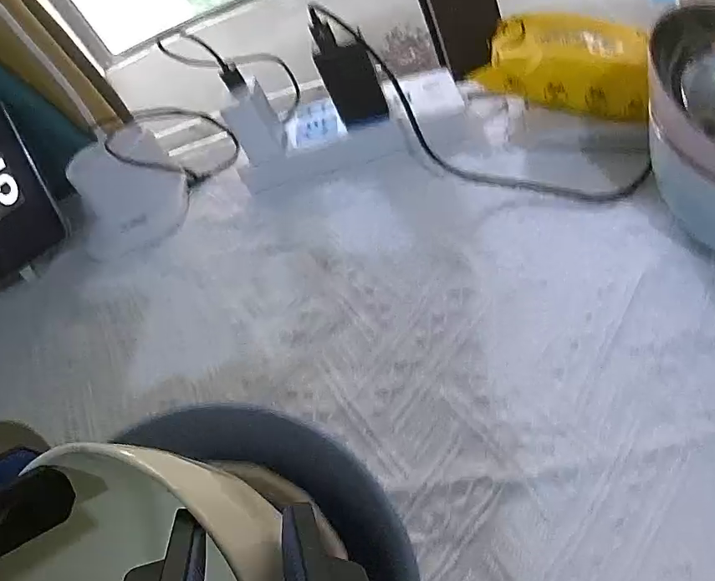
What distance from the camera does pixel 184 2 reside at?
1.684 meters

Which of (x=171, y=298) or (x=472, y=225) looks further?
(x=171, y=298)

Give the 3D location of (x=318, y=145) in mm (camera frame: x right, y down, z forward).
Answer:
(-26, -111, 383)

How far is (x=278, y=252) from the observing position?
353mm

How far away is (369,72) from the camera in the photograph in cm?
35.2

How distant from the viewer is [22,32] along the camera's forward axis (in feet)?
1.038

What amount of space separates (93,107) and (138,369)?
28.3 centimetres

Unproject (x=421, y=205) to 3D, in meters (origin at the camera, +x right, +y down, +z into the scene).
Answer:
(0.044, -0.057, 0.341)

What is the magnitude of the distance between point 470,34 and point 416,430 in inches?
15.76

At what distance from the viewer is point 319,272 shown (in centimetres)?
32.9

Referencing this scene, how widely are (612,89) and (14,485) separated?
0.378 meters

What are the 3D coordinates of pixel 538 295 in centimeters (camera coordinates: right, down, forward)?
(9.9, 0.0, 27.0)

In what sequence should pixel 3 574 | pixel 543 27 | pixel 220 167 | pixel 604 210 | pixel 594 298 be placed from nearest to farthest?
pixel 3 574 → pixel 594 298 → pixel 604 210 → pixel 543 27 → pixel 220 167

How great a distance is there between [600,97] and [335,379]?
258 mm

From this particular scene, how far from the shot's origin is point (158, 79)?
1.810 metres

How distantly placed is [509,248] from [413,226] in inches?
2.58

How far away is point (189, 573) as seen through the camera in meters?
0.082

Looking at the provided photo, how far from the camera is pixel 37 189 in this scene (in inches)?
16.52

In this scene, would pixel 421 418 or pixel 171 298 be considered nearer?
pixel 421 418

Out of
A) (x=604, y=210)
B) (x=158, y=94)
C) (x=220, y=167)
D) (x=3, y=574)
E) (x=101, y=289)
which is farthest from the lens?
(x=158, y=94)

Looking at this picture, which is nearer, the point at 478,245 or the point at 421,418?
the point at 421,418

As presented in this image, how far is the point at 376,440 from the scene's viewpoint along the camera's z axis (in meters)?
0.242

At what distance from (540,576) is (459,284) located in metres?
0.162
